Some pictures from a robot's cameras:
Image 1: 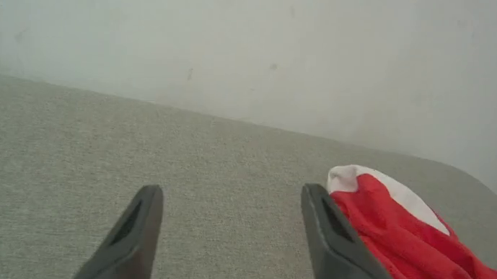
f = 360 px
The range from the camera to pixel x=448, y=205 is 18 inches.
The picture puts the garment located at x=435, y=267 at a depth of 9 inches.
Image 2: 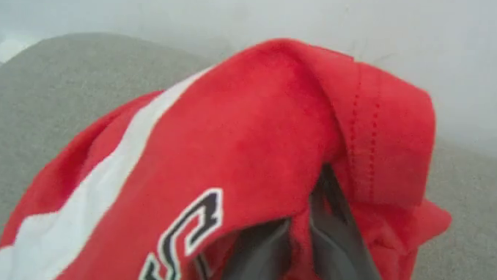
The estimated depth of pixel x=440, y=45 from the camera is 15 inches.
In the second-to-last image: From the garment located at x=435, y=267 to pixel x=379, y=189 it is 3 inches.
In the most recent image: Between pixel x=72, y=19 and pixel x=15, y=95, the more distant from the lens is pixel x=72, y=19.
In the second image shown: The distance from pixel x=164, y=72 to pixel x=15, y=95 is 4 inches.
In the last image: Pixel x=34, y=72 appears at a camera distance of 12 inches.
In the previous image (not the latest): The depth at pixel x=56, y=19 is 18 inches.
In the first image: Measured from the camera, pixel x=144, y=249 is 3 inches away.
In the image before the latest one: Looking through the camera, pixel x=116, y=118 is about 14 inches away.
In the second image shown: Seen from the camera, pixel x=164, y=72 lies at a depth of 13 inches.
